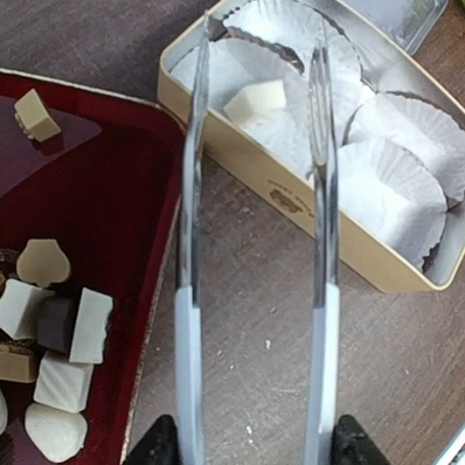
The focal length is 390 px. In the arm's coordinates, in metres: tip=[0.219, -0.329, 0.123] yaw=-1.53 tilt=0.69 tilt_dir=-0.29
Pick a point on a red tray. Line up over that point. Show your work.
Red tray: at (96, 189)
Going straight down, the gripper lands at: (200, 374)
Error right in the image ≈ -0.060 m
Error up in the image ≈ 0.097 m
Image right, in the arm's axes = (cos(yaw), sin(yaw)) = (cos(-1.53), sin(-1.53)) = (0.041, -0.999)
Image up, in the arm's axes = (-sin(yaw), cos(yaw)) = (0.999, 0.041)
Move = error right * image right + error up * image up = -0.060 * (0.041, -0.999) + 0.097 * (0.999, 0.041) = (0.094, 0.064) m
Target = tip + move = (0.219, -0.329) + (0.094, 0.064) = (0.313, -0.265) m
Distance to move = sqrt(0.094^2 + 0.064^2) = 0.114 m
Already lined up (within 0.02 m)? 0.114 >= 0.02, so no
